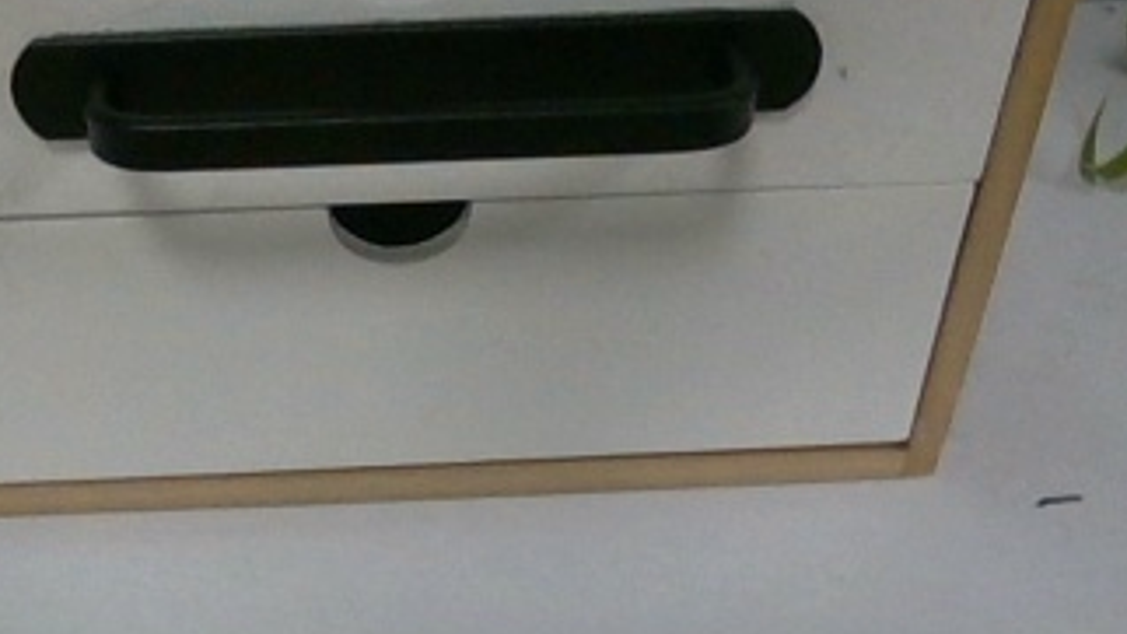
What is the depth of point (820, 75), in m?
0.365
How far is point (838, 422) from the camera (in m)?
0.396
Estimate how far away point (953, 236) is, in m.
0.383
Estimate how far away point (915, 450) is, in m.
0.435
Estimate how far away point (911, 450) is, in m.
0.434
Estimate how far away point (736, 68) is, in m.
0.341
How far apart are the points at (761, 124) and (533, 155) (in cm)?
6.2
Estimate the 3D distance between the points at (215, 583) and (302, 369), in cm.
10.4
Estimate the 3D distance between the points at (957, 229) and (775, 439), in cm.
8.2
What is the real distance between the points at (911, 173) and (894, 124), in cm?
1.5
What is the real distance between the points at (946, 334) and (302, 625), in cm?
21.5
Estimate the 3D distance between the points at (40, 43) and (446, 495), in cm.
19.7
